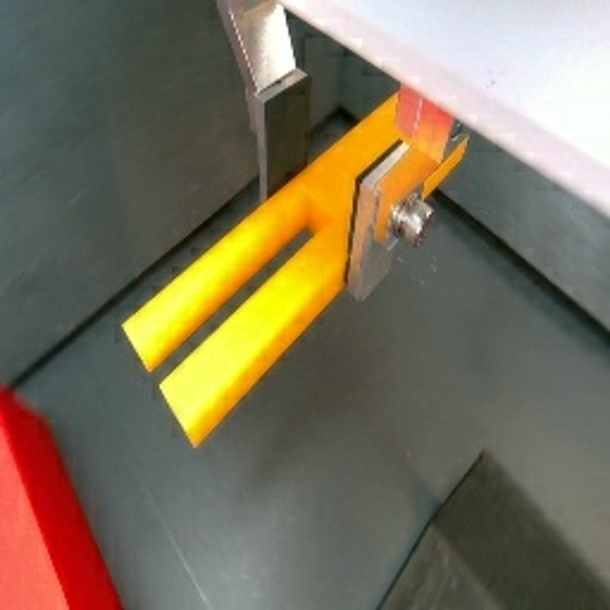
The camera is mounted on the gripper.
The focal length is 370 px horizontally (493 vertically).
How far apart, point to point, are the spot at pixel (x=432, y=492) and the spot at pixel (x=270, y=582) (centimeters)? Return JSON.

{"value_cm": 9.3}

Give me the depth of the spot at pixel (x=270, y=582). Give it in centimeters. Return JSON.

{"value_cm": 18.6}

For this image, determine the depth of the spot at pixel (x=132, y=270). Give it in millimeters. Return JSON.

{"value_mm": 248}

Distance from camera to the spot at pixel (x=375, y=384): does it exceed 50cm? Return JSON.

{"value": false}

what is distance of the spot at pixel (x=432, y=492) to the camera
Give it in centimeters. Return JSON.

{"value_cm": 20.3}

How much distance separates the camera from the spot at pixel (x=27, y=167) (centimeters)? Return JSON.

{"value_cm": 21.4}

